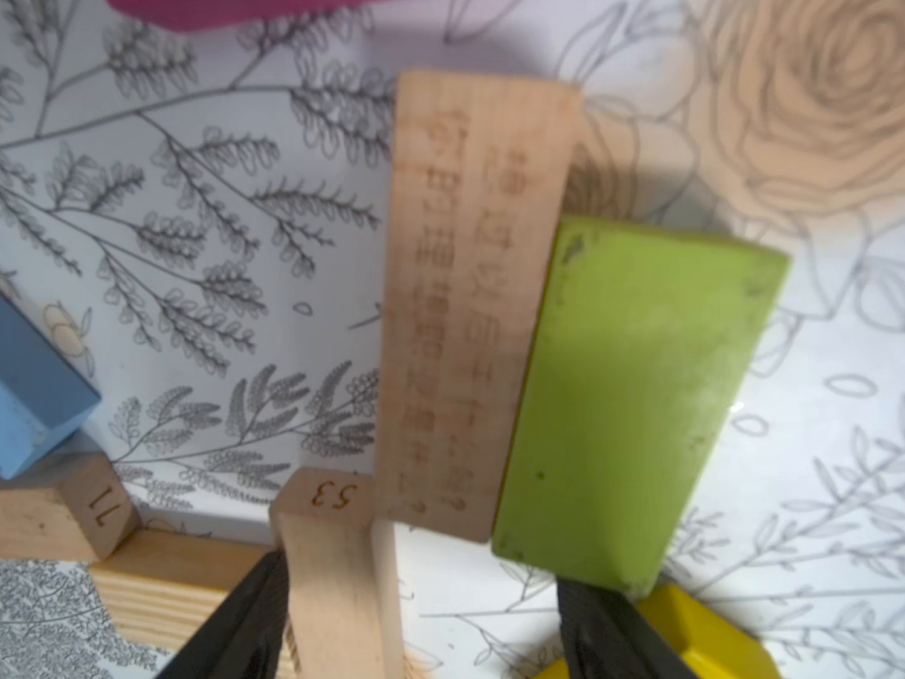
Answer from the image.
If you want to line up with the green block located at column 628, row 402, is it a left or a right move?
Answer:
right
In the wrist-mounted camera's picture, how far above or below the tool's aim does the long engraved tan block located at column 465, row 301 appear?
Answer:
up by 64 mm
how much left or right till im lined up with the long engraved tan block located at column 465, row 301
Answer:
right by 7 mm
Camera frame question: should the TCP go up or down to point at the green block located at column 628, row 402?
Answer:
up
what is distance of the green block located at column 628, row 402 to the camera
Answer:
about 62 mm
